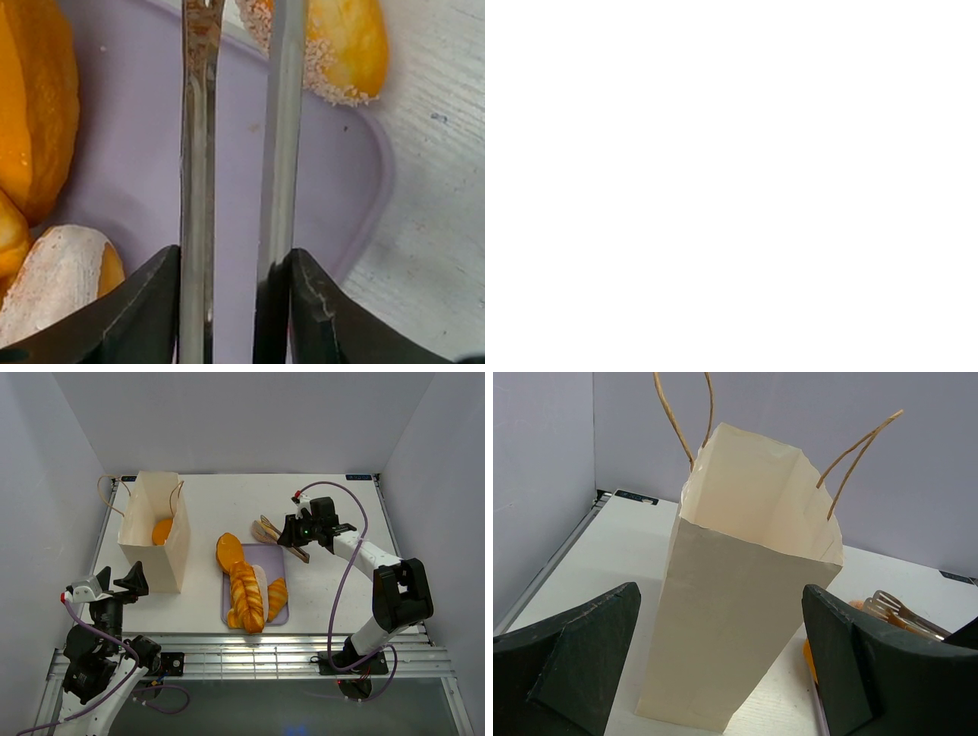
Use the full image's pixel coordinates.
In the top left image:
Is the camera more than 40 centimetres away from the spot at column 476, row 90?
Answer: no
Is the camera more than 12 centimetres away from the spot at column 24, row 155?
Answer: yes
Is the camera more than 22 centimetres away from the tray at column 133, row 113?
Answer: yes
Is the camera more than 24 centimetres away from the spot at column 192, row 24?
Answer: no
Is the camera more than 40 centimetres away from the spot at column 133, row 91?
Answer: no
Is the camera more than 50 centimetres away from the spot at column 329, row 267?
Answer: no
